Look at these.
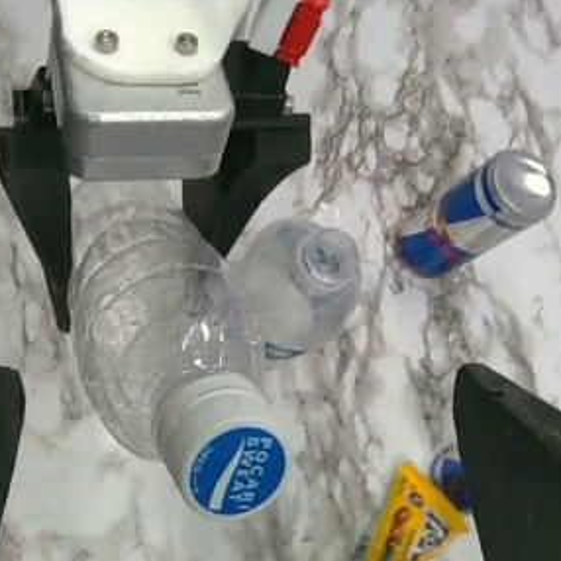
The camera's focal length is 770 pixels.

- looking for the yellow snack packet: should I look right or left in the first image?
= right
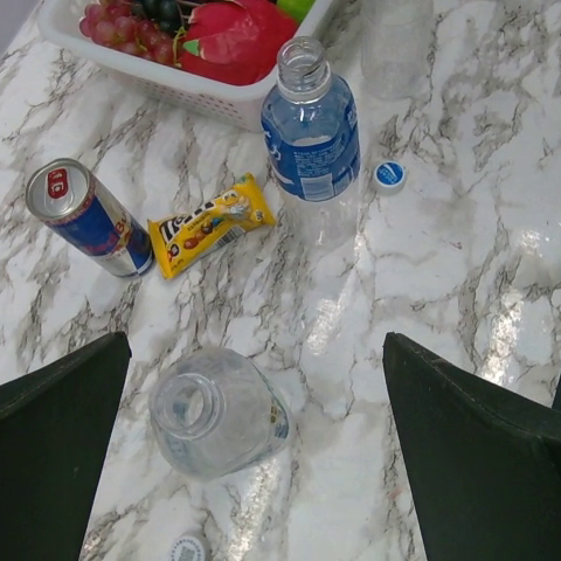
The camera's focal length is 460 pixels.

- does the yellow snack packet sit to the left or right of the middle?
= left
